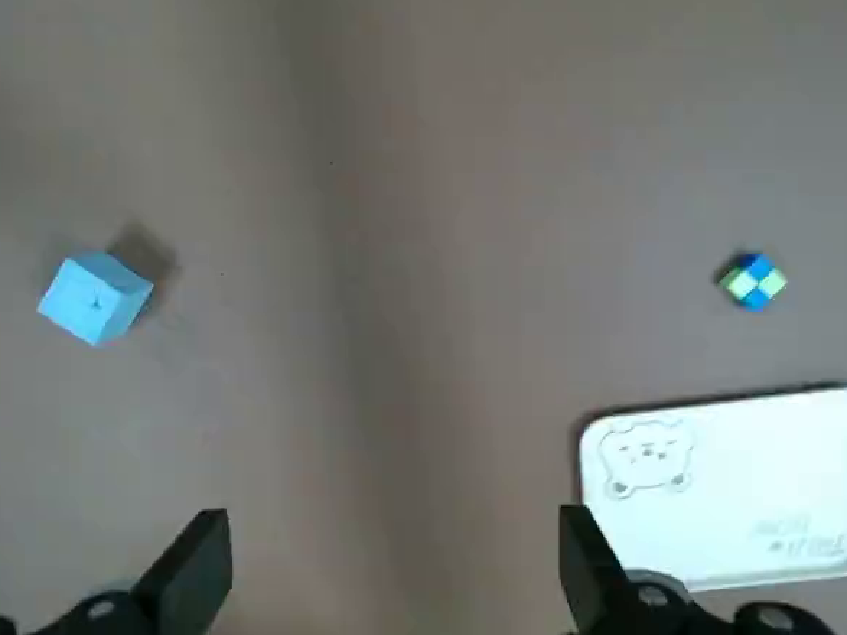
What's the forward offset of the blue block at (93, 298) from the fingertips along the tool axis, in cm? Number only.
34.1

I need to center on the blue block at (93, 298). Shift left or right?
left

